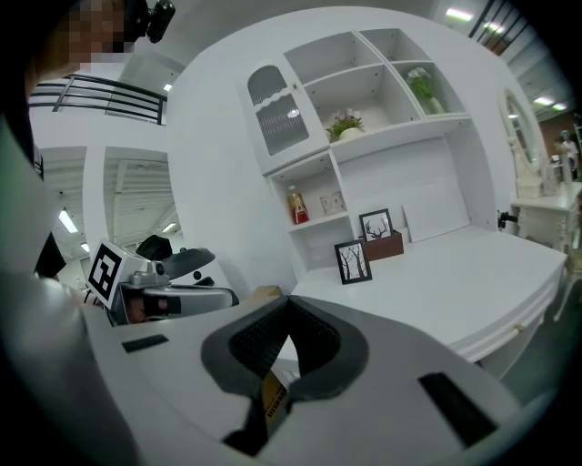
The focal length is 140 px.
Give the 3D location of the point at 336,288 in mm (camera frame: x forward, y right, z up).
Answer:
(471, 161, -217)

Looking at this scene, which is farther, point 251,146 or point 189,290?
point 251,146

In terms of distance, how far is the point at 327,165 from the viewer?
1.997 feet

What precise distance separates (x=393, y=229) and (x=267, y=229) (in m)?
0.714

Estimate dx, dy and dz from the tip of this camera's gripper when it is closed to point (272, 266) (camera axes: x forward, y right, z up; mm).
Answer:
(798, -128, -192)

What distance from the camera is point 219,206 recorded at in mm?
997

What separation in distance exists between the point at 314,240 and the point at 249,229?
0.445 meters

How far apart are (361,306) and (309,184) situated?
627mm

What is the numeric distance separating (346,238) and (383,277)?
334 mm

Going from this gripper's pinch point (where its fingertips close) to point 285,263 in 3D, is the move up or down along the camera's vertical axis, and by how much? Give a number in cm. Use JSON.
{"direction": "down", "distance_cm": 16.2}

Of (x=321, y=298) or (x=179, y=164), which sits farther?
(x=179, y=164)

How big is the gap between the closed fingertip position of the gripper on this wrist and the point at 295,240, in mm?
517

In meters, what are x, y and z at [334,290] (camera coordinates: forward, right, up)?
(0.465, 0.152, -0.221)

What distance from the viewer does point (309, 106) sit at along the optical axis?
0.433 metres

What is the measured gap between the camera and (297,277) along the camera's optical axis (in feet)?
1.986

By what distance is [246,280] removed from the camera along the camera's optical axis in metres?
1.016

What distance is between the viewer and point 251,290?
1.018 metres

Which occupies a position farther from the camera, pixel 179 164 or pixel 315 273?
pixel 179 164

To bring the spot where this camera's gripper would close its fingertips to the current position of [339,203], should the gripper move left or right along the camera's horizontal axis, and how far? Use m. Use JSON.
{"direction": "right", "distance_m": 0.191}

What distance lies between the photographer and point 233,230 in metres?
0.982

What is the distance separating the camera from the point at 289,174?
593mm

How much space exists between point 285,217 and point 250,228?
0.411 metres

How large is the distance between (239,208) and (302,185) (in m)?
0.475

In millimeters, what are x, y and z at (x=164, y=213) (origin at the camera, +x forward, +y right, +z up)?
(3300, -3931, 508)

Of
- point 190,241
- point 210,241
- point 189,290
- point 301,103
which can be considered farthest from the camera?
point 190,241

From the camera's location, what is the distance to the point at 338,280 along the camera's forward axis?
0.517 metres

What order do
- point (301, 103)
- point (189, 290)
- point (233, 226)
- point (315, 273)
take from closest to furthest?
point (189, 290) < point (301, 103) < point (315, 273) < point (233, 226)
